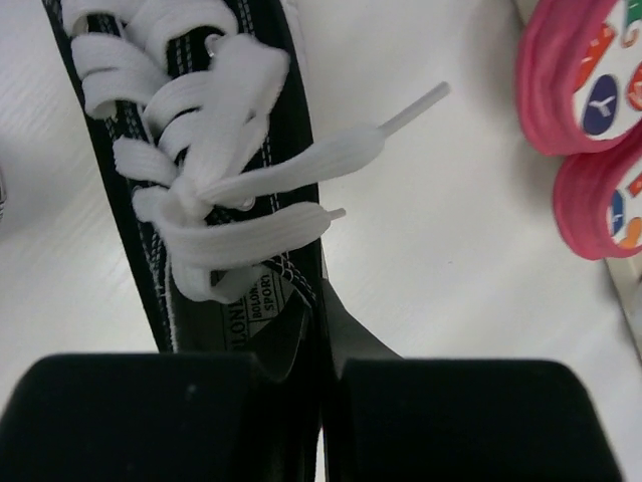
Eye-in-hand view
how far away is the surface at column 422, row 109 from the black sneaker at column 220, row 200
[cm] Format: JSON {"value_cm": 15.9}
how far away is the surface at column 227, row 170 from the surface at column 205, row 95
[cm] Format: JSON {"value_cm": 2.7}
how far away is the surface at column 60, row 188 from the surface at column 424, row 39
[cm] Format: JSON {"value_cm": 20.4}
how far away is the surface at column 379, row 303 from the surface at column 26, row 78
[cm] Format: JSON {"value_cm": 22.8}
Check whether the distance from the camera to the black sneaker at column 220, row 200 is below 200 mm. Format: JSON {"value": true}
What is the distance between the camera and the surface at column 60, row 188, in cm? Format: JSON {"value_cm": 18.9}
